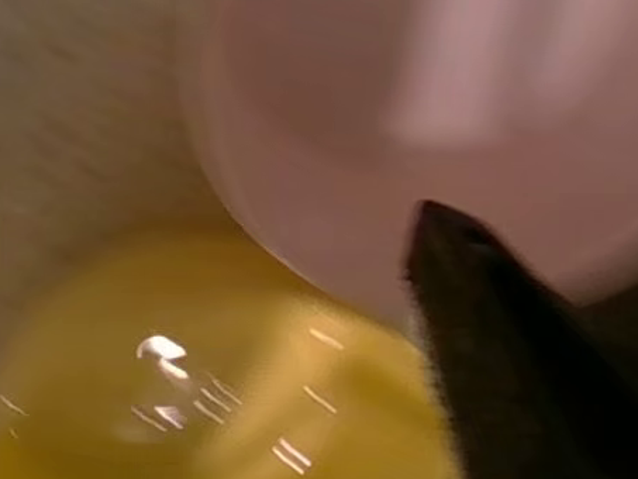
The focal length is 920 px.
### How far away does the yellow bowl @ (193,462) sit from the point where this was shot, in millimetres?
258 mm

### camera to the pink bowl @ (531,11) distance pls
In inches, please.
9.0 in

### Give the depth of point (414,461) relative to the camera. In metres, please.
0.243 m

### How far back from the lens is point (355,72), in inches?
8.8 in

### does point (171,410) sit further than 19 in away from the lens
No

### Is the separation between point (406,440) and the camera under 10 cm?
No

